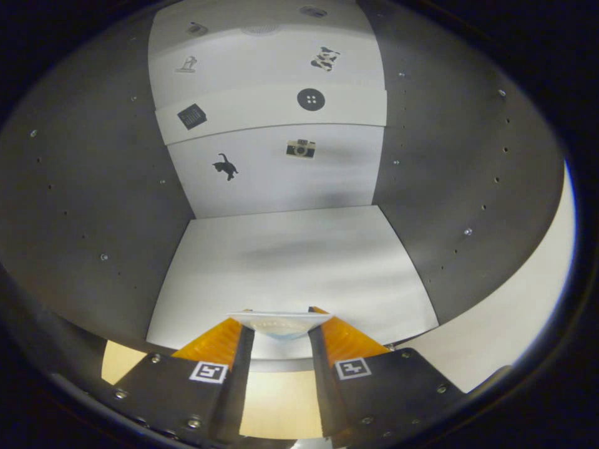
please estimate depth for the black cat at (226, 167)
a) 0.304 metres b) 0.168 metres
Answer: a
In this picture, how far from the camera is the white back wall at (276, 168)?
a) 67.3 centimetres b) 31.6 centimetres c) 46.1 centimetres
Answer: b
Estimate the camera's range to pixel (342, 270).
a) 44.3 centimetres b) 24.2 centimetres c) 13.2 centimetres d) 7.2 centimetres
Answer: b
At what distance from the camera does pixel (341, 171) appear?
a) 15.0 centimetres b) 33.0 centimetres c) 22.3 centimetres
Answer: b
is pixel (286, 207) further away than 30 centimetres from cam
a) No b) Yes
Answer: b
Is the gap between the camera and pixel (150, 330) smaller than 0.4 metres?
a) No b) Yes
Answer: b
